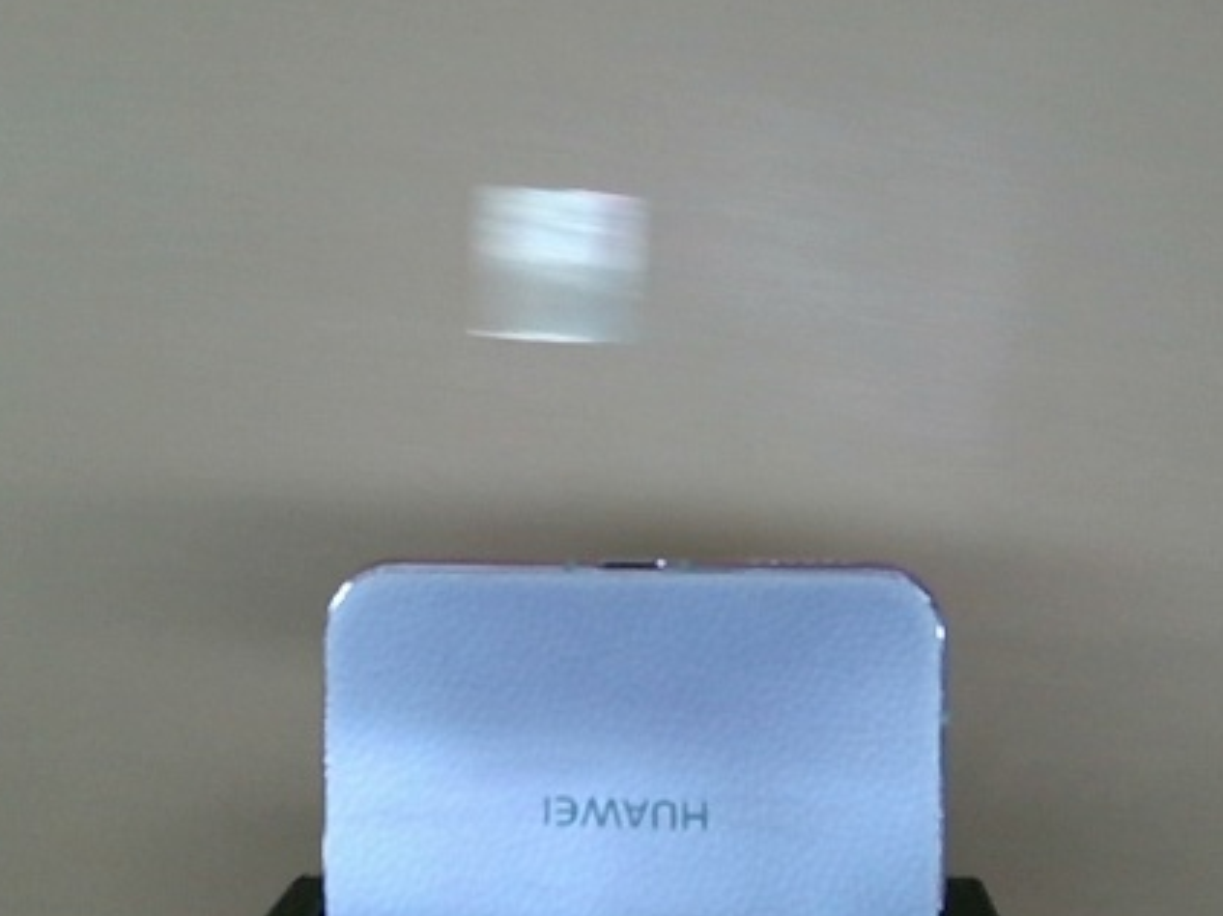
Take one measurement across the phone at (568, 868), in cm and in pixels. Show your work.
True span ≈ 7.2 cm
Opposite edges: (326, 868), (940, 868)
Span in pixels = 940 − 326 = 614 px
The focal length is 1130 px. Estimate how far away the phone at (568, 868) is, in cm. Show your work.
Distance from the camera = focal length × true span ÷ span in pixels = 1130 × 7.2 ÷ 614 = 13.3 cm
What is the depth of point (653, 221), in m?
0.226
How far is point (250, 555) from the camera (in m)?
0.232
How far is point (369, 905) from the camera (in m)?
0.131
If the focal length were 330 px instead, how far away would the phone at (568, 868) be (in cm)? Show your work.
Distance from the camera = focal length × true span ÷ span in pixels = 330 × 7.2 ÷ 614 = 3.9 cm
